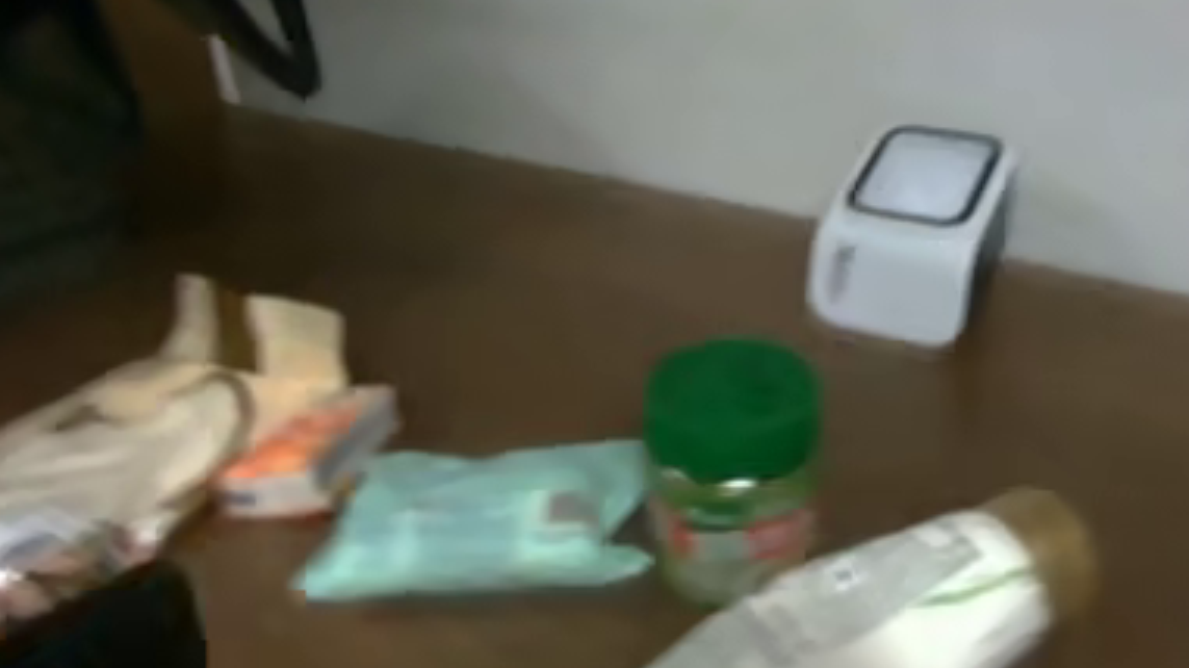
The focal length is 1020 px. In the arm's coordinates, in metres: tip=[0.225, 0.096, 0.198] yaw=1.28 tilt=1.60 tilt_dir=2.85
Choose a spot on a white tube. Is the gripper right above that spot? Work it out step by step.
White tube: pixel (853, 653)
Going straight down, the gripper lands: below the image
Offset right in the image ≈ 0.044 m
Offset up in the image ≈ 0.169 m
Image right, in the arm's axes = (cos(yaw), sin(yaw)) = (cos(1.28), sin(1.28)) = (0.287, 0.958)
Image up, in the arm's axes = (-sin(yaw), cos(yaw)) = (-0.958, 0.287)
Move = offset right · image right + offset up · image up = 0.044 · (0.287, 0.958) + 0.169 · (-0.958, 0.287) = (-0.149, 0.091) m
New position = tip + move = (0.225, 0.096) + (-0.149, 0.091) = (0.076, 0.187) m
Distance to move = √((-0.149)² + 0.091²) = 0.175 m
Lined up (within 0.02 m)? 0.175 ≥ 0.02, so no
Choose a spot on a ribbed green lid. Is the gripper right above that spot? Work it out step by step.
Ribbed green lid: pixel (728, 407)
Going straight down, the gripper lands: below the image
Offset right in the image ≈ 0.006 m
Offset up in the image ≈ 0.237 m
Image right, in the arm's axes = (cos(yaw), sin(yaw)) = (cos(1.28), sin(1.28)) = (0.287, 0.958)
Image up, in the arm's axes = (-sin(yaw), cos(yaw)) = (-0.958, 0.287)
Move = offset right · image right + offset up · image up = 0.006 · (0.287, 0.958) + 0.237 · (-0.958, 0.287) = (-0.225, 0.074) m
New position = tip + move = (0.225, 0.096) + (-0.225, 0.074) = (0.000, 0.170) m
Distance to move = √((-0.225)² + 0.074²) = 0.237 m
Lined up (within 0.02 m)? 0.237 ≥ 0.02, so no
